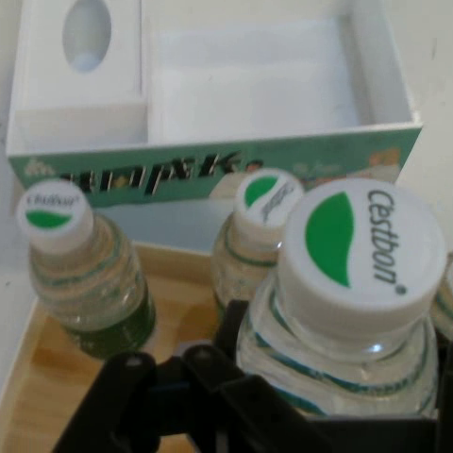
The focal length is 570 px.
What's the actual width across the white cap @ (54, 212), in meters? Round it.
That'd be about 0.03m.
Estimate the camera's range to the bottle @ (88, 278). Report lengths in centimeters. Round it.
I'd say 29cm.
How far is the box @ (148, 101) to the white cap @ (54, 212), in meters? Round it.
Approximately 0.20m.
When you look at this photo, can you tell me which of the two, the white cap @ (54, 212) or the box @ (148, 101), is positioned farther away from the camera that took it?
That's the box.
